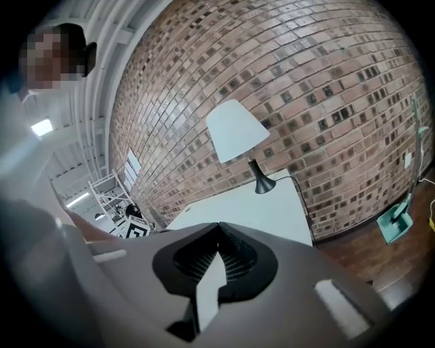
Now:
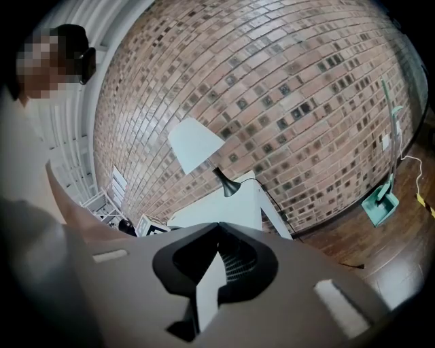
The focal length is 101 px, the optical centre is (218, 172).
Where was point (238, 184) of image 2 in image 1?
[273, 182]
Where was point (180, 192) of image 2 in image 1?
[199, 183]
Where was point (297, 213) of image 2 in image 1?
[318, 220]
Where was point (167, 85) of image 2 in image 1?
[204, 67]
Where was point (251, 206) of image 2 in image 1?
[298, 205]
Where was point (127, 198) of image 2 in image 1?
[138, 183]
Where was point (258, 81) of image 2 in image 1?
[304, 78]
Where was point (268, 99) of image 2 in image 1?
[313, 98]
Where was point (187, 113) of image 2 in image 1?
[224, 98]
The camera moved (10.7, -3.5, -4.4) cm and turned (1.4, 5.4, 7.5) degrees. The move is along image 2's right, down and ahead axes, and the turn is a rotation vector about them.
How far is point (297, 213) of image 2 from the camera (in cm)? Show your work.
In image 1: (318, 220)
Lens distortion: too large to triangulate
Depth ≈ 55.9 cm
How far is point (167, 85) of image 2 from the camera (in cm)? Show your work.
In image 1: (204, 67)
Lens distortion: too large to triangulate
Depth ≈ 43.4 cm
